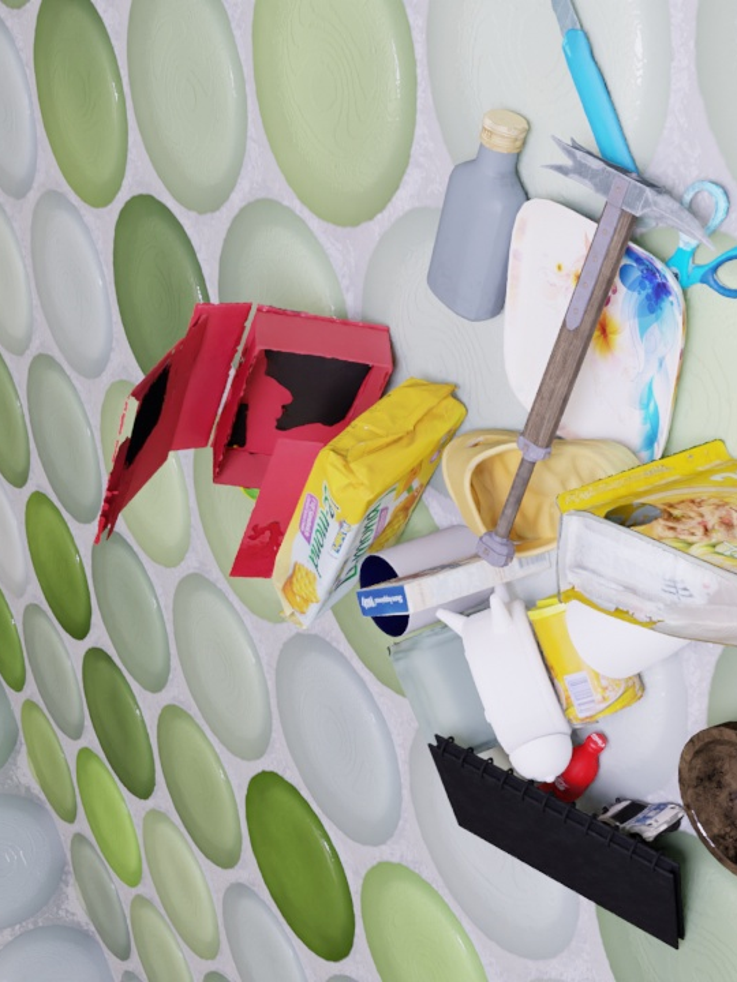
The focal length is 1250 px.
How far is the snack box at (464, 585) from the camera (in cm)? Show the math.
Endpoints: (360, 608), (553, 557)
Physical size ≈ 16.9 cm
Apparent size = √((553 − 360)² + (608 − 557)²) = 200 px
Distance from the camera = focal length × physical size ÷ apparent size = 1250 × 16.9 ÷ 200 = 105.6 cm
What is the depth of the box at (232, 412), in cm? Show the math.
Endpoints: (113, 449), (393, 353)
Physical size ≈ 27.3 cm
Apparent size = √((393 − 113)² + (449 − 353)²) = 296 px
Distance from the camera = focal length × physical size ÷ apparent size = 1250 × 27.3 ÷ 296 = 115.3 cm
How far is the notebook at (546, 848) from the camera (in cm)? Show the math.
Endpoints: (436, 767), (683, 907)
Physical size ≈ 23.9 cm
Apparent size = √((683 − 436)² + (907 − 767)²) = 284 px
Distance from the camera = focal length × physical size ÷ apparent size = 1250 × 23.9 ÷ 284 = 105.2 cm
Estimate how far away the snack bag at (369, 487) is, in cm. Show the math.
Endpoints: (428, 380), (289, 622)
Physical size ≈ 25.1 cm
Apparent size = √((428 − 289)² + (622 − 380)²) = 279 px
Distance from the camera = focal length × physical size ÷ apparent size = 1250 × 25.1 ÷ 279 = 112.5 cm
